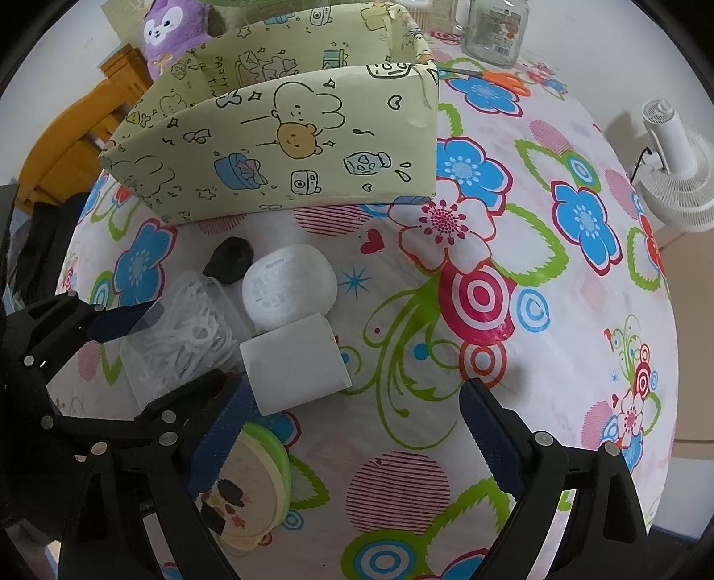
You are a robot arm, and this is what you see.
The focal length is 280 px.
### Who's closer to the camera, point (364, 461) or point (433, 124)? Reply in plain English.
That would be point (433, 124).

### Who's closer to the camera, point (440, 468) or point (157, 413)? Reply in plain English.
That would be point (157, 413).

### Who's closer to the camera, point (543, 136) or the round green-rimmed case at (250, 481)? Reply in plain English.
That would be the round green-rimmed case at (250, 481).

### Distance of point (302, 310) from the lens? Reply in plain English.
5.4 inches from the camera.

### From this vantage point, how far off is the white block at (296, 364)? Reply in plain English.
Depth: 4.9 inches.

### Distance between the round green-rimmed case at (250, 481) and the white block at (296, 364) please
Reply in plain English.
approx 2.8 inches

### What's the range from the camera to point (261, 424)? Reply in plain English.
About 5.5 inches from the camera.

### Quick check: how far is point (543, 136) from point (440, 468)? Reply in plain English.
About 11.4 inches, straight-line.

